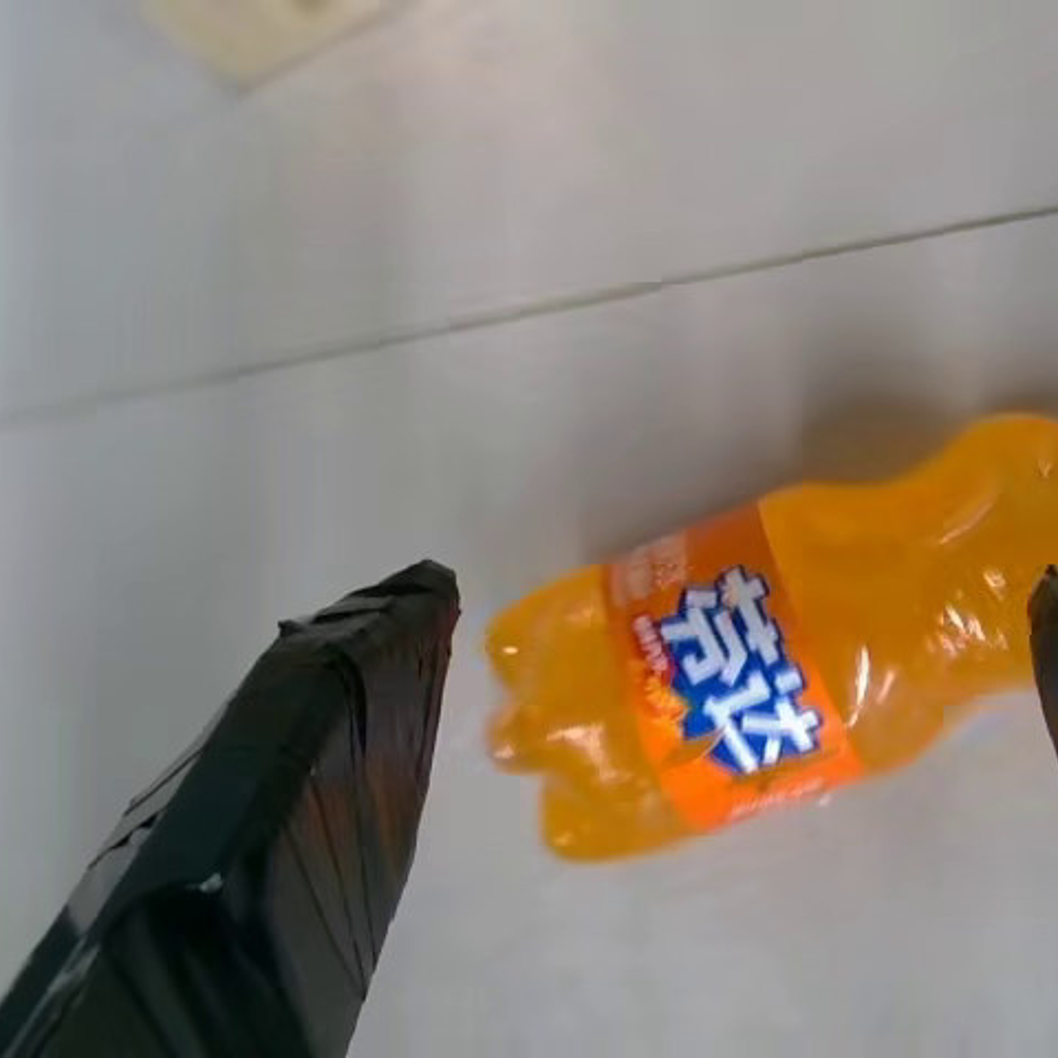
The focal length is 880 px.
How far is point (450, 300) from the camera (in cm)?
22.4
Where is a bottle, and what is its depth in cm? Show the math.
Pixel: (772, 655)
Endpoints: (847, 486), (935, 740)
Apparent span = √((935 - 847)² + (740 - 486)²) = 269 px
Real span ≈ 4.9 cm
Depth = focal length × real span / apparent span = 880 × 4.9 / 269 = 16.0 cm
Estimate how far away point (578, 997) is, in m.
0.190
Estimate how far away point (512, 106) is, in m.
0.226
